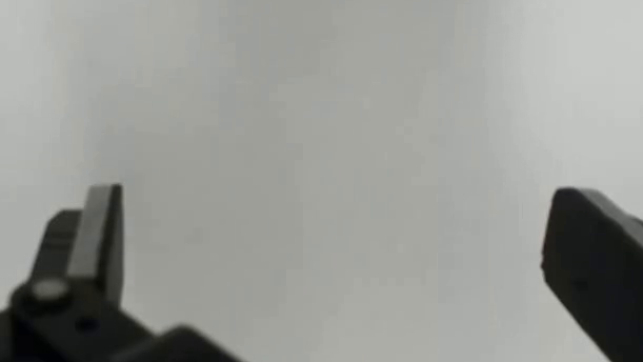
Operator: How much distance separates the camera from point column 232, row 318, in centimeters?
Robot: 58.6 cm
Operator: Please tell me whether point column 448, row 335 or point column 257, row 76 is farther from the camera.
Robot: Point column 448, row 335
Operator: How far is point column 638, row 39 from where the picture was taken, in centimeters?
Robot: 55.2 cm
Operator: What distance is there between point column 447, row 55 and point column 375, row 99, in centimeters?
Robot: 5.5 cm
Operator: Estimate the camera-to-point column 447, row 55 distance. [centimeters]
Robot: 52.8 cm
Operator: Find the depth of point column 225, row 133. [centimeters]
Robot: 52.0 cm
